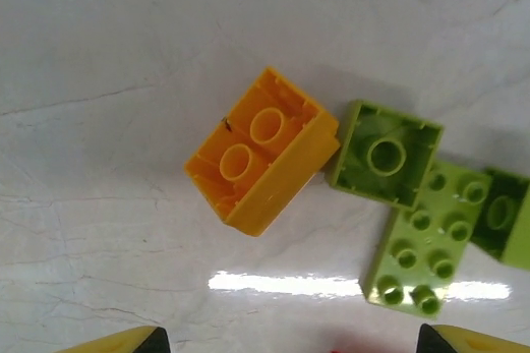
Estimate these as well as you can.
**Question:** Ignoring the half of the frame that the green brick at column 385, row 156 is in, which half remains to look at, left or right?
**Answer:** left

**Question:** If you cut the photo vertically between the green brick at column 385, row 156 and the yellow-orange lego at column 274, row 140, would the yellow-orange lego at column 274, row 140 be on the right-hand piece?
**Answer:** no

